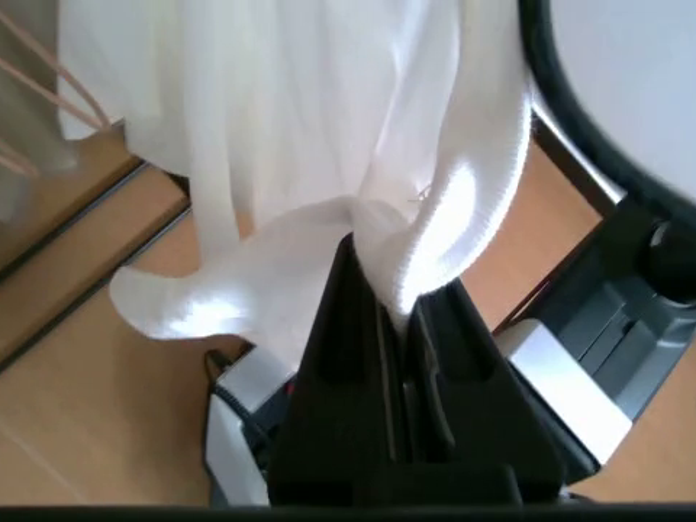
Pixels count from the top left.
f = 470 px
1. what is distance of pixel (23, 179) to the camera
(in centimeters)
~116.5 cm
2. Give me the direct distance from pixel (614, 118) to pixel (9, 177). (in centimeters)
~160.0 cm
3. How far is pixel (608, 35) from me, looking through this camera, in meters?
~1.217 m
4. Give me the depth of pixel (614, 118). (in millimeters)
~1369 mm
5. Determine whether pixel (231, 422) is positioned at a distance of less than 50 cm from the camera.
no
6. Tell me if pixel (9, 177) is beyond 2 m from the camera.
no
